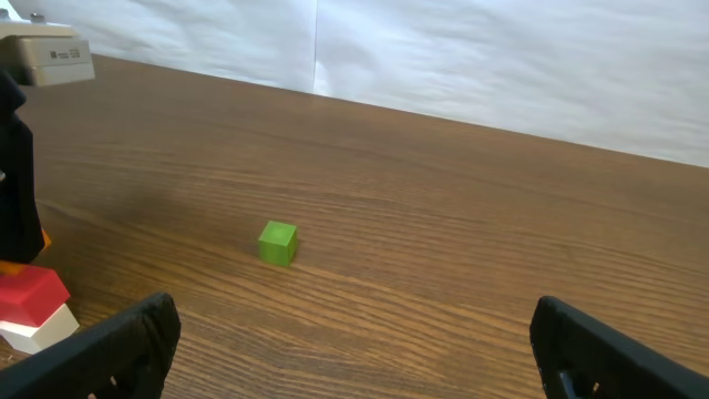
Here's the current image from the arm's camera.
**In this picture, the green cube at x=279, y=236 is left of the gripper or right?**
left

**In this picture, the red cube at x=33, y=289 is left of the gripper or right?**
left

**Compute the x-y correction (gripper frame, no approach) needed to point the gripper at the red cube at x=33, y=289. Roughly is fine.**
left 8 inches, down 3 inches

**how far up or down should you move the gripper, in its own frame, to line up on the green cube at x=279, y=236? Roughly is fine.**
down 4 inches

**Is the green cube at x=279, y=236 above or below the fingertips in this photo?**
above

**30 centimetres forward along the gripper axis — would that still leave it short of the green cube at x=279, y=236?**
no

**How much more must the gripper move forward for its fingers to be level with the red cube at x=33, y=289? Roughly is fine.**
4 inches

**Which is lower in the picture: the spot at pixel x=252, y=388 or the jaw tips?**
the spot at pixel x=252, y=388

